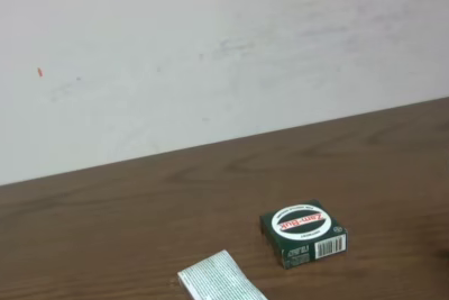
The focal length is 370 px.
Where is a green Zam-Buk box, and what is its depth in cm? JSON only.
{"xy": [307, 235], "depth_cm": 33.5}
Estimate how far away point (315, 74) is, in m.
0.559
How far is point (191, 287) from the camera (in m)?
0.302
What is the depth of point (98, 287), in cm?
36.7
